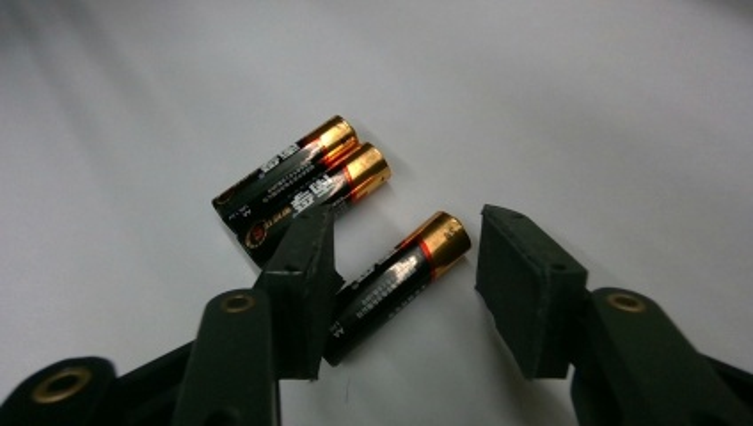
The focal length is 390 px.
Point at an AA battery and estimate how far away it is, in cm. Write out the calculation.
Location: (372, 299)
Edges: (373, 268), (404, 304)
Size in pixels = sqrt((404 - 373)^2 + (304 - 268)^2) = 48 px
Physical size: about 1.3 cm
Distance = focal length * physical size / size in pixels = 390 * 1.3 / 48 = 10.6 cm
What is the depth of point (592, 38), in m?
0.147
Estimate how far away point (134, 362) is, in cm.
10.9
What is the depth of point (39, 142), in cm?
15.5
